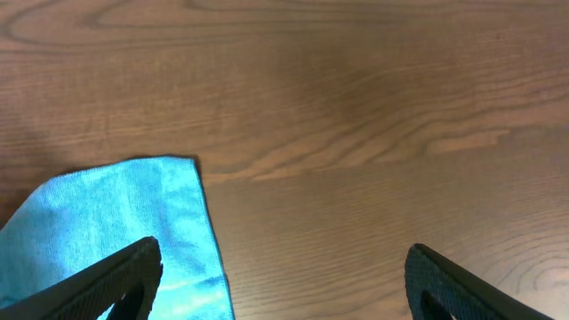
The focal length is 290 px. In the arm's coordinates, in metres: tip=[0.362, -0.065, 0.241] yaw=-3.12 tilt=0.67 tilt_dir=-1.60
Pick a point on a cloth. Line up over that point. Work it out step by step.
Cloth: pixel (105, 205)
Spot straight below the gripper: (273, 239)
Gap right in the image ≈ -0.197 m
Gap up in the image ≈ 0.036 m
Image right, in the arm's axes = (cos(yaw), sin(yaw)) = (cos(-3.12), sin(-3.12)) = (-1.000, -0.022)
Image up, in the arm's axes = (-sin(yaw), cos(yaw)) = (0.022, -1.000)
Move = gap right * image right + gap up * image up = -0.197 * (-1.000, -0.022) + 0.036 * (0.022, -1.000) = (0.198, -0.032) m
Target = tip + move = (0.362, -0.065) + (0.198, -0.032) = (0.560, -0.097) m
Distance to move = sqrt(0.198^2 + (-0.032)^2) = 0.201 m
Lined up already (within 0.02 m)? 0.201 >= 0.02, so no
